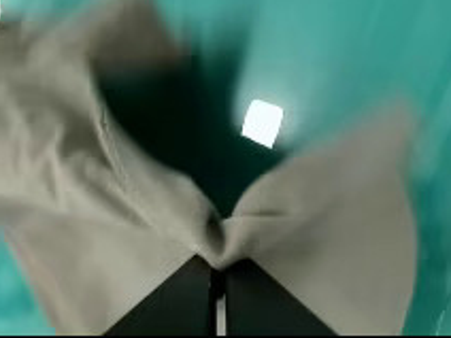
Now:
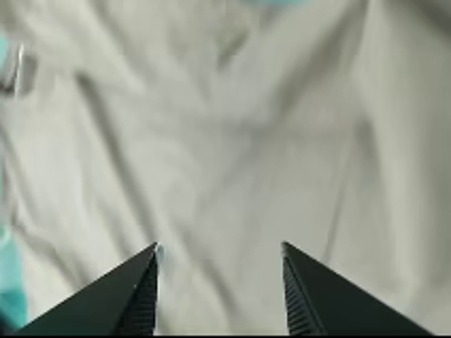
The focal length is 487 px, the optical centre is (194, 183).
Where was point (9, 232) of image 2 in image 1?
out of view
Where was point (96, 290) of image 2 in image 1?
on the gripper
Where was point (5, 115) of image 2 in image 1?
out of view
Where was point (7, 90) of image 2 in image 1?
out of view
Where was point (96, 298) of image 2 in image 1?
on the gripper
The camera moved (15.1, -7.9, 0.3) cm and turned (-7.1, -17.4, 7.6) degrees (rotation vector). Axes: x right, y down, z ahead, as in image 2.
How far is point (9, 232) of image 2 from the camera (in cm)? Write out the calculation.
In image 1: out of view, so can't triangulate
Estimated depth ≈ 70.0 cm
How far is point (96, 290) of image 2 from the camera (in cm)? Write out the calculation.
In image 1: it moves with the camera, so can't triangulate
Estimated depth ≈ 12.8 cm
